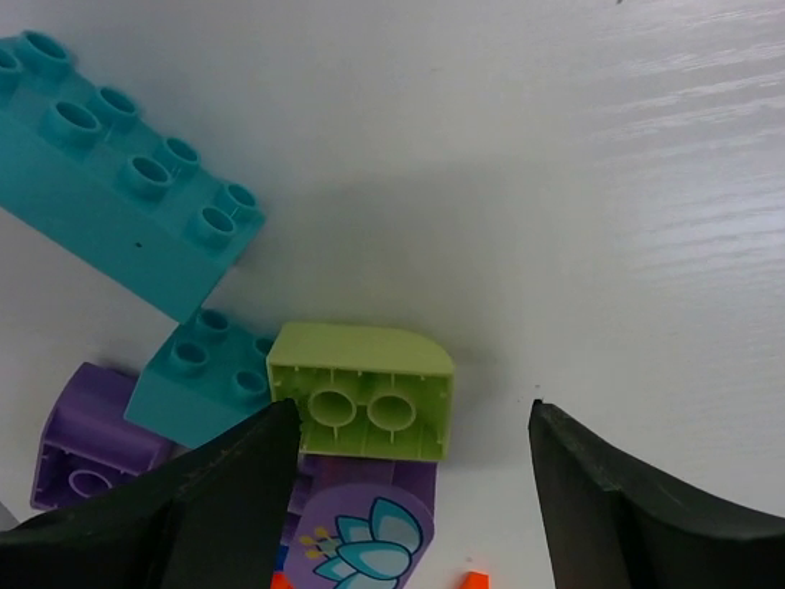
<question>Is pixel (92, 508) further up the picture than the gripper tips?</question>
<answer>no</answer>
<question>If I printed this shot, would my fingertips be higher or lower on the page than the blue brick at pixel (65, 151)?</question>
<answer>lower</answer>
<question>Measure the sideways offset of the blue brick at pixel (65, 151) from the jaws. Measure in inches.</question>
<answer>left: 2.6 in</answer>
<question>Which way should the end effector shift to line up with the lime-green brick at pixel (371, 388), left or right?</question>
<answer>left</answer>
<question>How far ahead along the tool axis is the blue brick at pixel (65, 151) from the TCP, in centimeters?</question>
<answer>1.7 cm</answer>
